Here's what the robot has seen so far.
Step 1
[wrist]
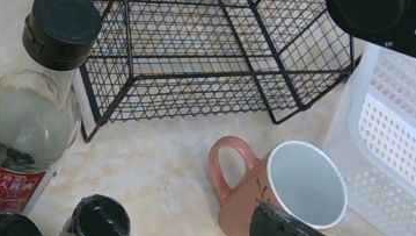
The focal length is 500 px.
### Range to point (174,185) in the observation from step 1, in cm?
It's roughly 50.2cm from the lens.

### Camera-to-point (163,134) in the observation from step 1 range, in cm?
About 53.0cm from the camera.

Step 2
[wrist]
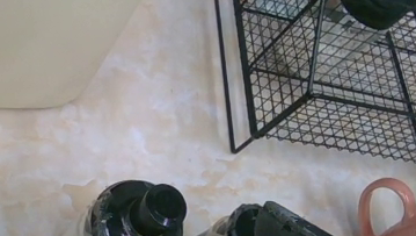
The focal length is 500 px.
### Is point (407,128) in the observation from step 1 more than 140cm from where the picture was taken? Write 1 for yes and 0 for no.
0

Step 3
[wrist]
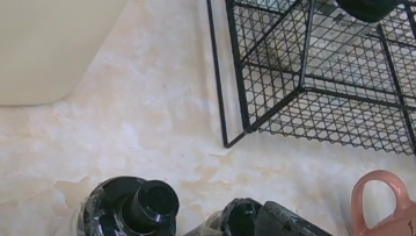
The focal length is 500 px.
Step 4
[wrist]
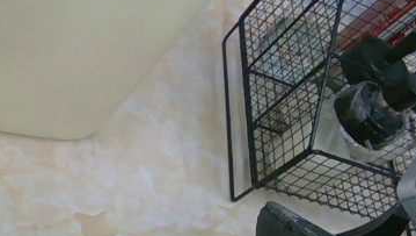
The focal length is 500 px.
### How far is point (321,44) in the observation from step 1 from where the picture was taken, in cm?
About 75.2cm.

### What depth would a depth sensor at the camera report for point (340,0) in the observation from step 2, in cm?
Somewhere near 46.2cm.

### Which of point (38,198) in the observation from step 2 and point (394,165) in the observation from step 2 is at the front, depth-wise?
Point (38,198) in the observation from step 2 is the nearer one.

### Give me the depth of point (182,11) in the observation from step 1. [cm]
Close to 64.1cm.

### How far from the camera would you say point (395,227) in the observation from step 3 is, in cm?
It's roughly 44.1cm from the lens.

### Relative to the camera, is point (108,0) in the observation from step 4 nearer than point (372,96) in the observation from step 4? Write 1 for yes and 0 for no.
1

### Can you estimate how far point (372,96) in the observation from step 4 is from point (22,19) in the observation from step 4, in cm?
Just about 29.4cm.

